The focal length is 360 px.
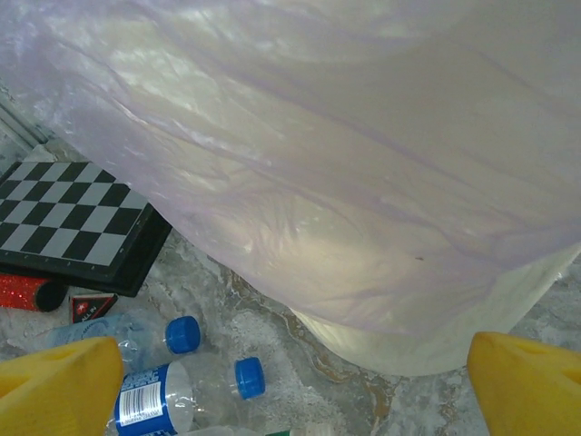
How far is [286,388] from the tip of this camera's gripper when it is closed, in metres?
0.238

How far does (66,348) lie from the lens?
8.4 cm

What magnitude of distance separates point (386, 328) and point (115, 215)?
0.417 metres

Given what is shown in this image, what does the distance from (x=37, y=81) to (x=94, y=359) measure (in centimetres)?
7.1

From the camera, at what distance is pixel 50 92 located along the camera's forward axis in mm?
89

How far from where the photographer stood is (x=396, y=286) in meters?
0.093

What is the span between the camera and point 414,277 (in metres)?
0.091

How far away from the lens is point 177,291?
398 mm

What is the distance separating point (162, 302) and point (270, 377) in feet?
0.515

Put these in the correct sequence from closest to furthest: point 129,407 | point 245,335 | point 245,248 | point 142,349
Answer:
point 245,248 → point 129,407 → point 142,349 → point 245,335

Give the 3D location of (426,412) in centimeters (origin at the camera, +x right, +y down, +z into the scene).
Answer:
(10.2, 14.7, 26.6)

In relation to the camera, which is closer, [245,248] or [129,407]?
[245,248]

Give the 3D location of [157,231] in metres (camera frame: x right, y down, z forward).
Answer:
(-0.166, 0.016, 0.437)

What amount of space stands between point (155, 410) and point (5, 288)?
0.297m

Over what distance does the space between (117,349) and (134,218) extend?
0.367 m

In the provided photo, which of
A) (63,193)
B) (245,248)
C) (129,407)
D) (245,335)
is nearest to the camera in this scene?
(245,248)

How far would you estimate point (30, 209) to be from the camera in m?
0.505

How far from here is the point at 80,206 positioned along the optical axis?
47.6 centimetres

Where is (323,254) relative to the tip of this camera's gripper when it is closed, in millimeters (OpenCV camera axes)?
(7, -26, -5)

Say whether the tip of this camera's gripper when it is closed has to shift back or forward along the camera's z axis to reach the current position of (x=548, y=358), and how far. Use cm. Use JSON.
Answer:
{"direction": "back", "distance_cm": 1.9}

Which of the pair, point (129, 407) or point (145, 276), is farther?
point (145, 276)

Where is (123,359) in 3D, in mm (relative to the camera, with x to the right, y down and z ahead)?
(-146, 122, 305)

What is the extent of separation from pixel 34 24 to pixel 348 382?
299 mm

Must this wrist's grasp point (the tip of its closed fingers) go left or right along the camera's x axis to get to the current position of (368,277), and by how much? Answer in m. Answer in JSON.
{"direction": "right", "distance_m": 0.019}

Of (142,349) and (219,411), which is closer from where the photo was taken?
(219,411)

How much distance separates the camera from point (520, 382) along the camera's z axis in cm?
7.4

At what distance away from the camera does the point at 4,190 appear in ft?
1.831
